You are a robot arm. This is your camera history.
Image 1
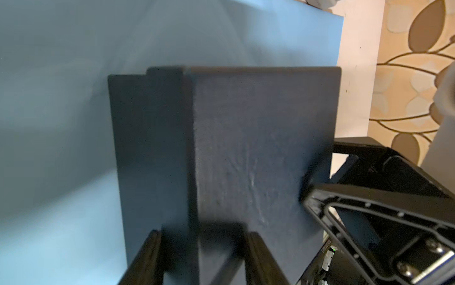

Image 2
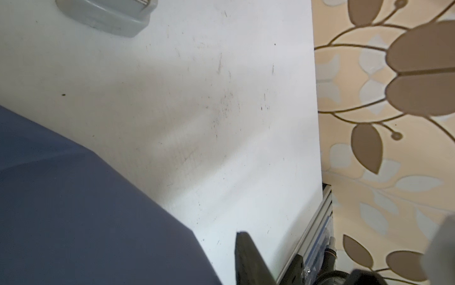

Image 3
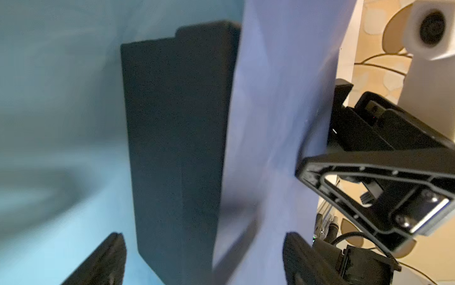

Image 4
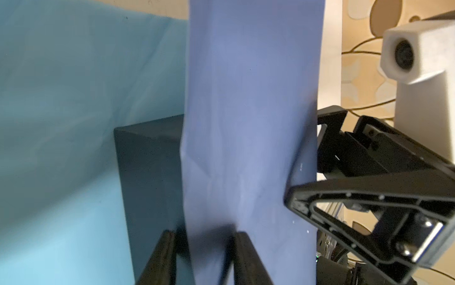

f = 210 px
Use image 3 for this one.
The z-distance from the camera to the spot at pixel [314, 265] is 7.9 cm.
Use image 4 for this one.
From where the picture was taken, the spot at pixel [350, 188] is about 14.0 cm away.
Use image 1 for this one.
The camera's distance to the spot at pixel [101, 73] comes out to 10.3 cm.
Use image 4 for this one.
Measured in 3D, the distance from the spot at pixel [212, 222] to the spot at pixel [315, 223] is 8.5 cm.
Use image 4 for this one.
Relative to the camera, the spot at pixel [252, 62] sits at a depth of 8.5 cm.
